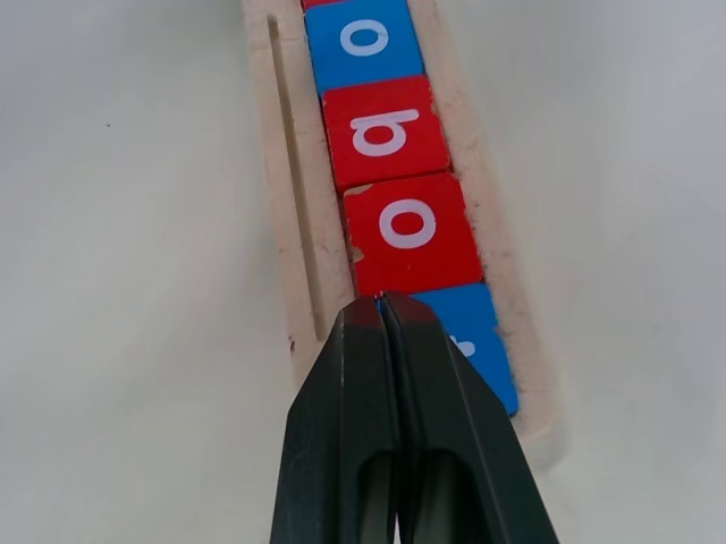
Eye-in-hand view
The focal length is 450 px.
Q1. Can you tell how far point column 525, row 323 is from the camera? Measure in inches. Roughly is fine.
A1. 4 inches

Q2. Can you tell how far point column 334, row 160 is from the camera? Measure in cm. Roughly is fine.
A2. 12 centimetres

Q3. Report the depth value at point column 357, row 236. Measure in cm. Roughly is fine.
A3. 11 centimetres

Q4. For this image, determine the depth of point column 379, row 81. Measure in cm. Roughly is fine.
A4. 12 centimetres

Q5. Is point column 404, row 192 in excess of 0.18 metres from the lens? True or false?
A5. false

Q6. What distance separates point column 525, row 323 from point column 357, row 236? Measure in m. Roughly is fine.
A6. 0.05 metres

